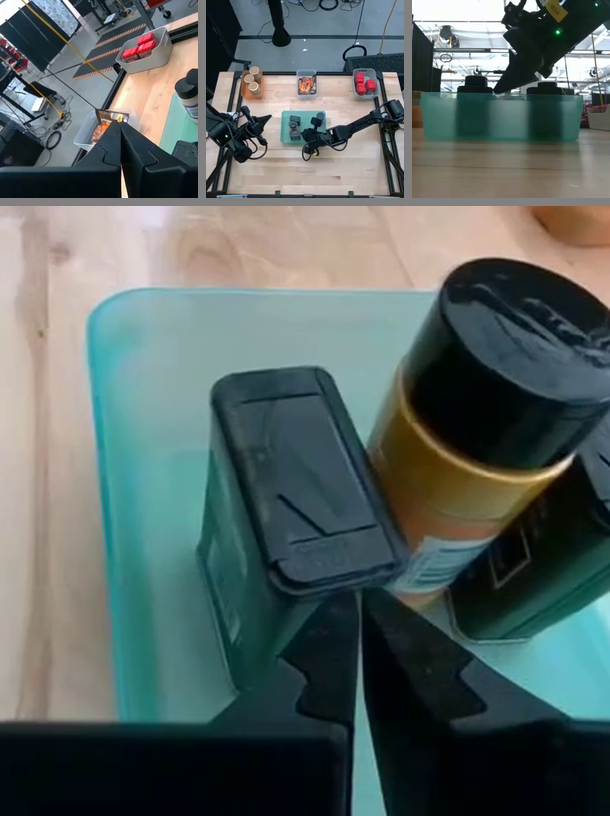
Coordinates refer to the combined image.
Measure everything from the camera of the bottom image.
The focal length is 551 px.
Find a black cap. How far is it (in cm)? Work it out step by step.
Location: (503, 393)
Edges: (425, 323), (607, 414)
Span in the image = sqrt((607 - 425)^2 + (414 - 323)^2) = 203 px
Real span: about 4.0 cm
Depth = focal length * real span / span in the image = 551 * 4.0 / 203 = 10.9 cm
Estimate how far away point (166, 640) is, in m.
0.175
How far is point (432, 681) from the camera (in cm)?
6.8
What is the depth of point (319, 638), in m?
0.080
